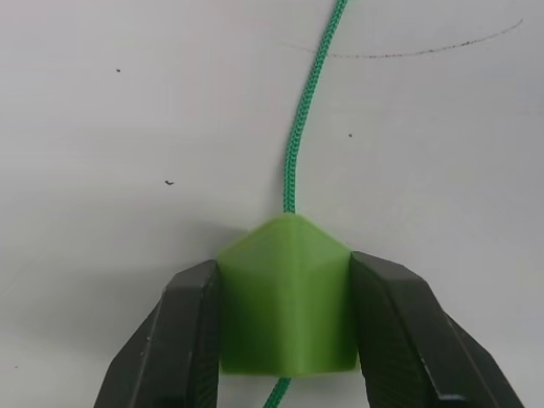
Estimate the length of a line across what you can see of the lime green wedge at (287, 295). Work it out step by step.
Real size ≈ 3.4 cm
Edge pixels: (285, 213), (290, 377)
Apparent size = √((290 - 285)² + (377 - 213)²) = 164 px
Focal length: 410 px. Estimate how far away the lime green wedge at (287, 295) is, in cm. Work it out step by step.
Depth = focal length × real size / apparent size = 410 × 3.4 / 164 = 8.5 cm
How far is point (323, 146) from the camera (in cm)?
11.1
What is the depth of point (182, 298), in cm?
7.3
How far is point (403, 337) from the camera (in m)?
0.065
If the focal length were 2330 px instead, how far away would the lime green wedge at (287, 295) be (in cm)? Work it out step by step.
Depth = focal length × real size / apparent size = 2330 × 3.4 / 164 = 48.3 cm
